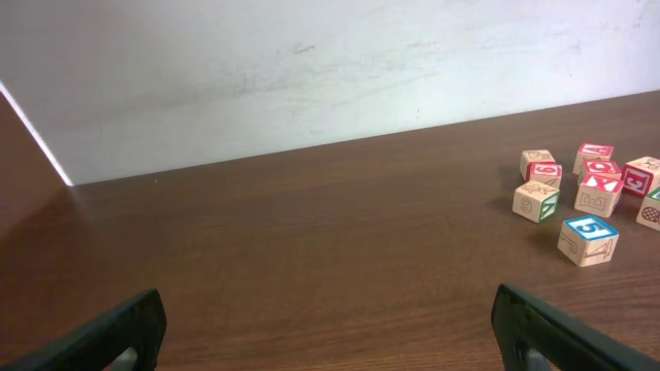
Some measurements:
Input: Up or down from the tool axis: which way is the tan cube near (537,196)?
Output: down
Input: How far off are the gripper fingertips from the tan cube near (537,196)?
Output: 334 millimetres
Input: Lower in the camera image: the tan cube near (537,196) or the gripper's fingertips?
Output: the gripper's fingertips
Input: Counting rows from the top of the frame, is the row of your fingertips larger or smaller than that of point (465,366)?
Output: smaller
